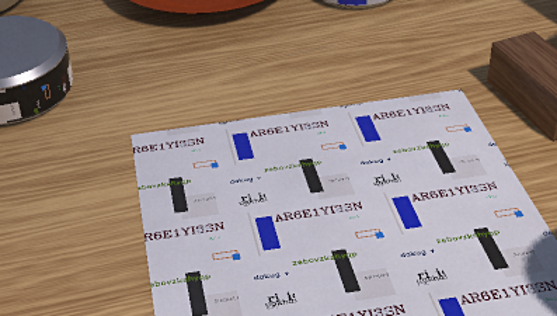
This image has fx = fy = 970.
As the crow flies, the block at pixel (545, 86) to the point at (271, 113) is 16.3 centimeters.
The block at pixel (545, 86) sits 57.1 centimeters from the camera.
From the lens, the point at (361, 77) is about 63.5 centimeters away.
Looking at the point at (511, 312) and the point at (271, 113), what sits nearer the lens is the point at (511, 312).
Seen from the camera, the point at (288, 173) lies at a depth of 56.1 centimeters.
